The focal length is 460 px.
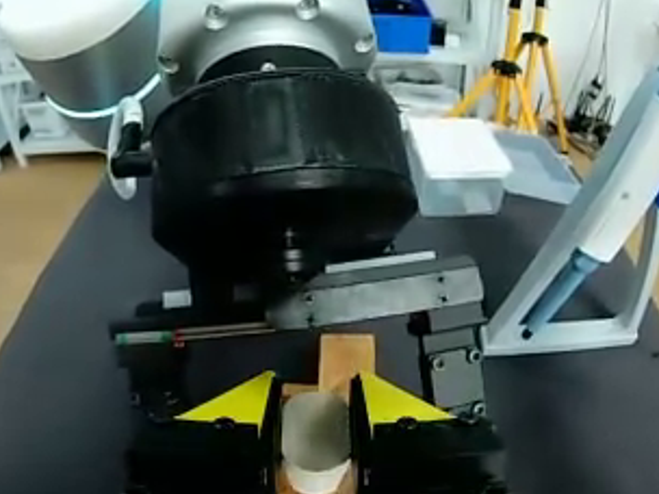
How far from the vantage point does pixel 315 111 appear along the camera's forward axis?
0.307 feet

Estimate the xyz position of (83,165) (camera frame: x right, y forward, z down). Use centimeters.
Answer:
(-124.5, 205.3, -39.4)

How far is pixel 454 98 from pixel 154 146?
2.02 m

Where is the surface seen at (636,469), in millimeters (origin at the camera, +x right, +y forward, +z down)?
(251, 281, 188)

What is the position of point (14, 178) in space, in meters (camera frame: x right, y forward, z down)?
(-1.678, 1.998, -0.333)

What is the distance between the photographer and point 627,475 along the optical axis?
0.28m

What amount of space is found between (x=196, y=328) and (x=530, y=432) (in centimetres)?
29.6

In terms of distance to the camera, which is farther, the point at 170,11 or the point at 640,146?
the point at 640,146

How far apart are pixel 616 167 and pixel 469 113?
180.4 centimetres

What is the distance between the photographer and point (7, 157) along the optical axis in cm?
217.5

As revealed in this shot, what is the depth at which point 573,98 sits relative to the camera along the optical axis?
7.407 ft

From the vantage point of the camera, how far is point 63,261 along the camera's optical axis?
18.69 inches

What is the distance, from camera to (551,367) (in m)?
0.37

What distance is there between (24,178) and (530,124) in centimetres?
242.9

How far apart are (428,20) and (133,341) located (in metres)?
1.68

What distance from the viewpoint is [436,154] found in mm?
515

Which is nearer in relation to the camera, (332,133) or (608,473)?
(332,133)

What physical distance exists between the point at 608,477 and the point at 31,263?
1.90 meters

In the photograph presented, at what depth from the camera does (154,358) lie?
0.491ft

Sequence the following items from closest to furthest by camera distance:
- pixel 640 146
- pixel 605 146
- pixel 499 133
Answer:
pixel 640 146
pixel 605 146
pixel 499 133

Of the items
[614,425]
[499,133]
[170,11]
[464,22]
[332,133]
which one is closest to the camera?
[332,133]

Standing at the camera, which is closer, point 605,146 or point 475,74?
point 605,146

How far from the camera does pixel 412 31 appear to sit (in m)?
1.55
